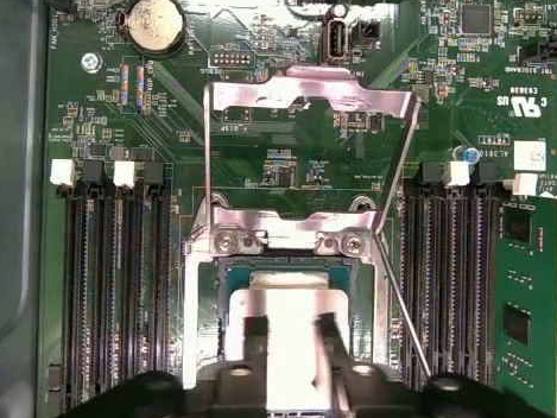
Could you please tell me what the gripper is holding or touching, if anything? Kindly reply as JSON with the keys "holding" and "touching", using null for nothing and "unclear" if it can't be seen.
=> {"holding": null, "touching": "unclear"}
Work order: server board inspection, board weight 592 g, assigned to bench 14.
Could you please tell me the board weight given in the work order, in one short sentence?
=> The work order gives the board weight as 592 g.
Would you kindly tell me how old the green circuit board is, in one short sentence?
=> I'm sorry, but I can't tell the board's age from the photo.
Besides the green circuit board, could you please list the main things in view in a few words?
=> Coin battery, raised metal frame, processor in its socket, memory slots, dark gripper fingers
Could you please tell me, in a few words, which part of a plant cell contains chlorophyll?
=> The chloroplasts
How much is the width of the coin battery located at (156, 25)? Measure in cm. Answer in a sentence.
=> I'd put it at 2.3 centimeters.
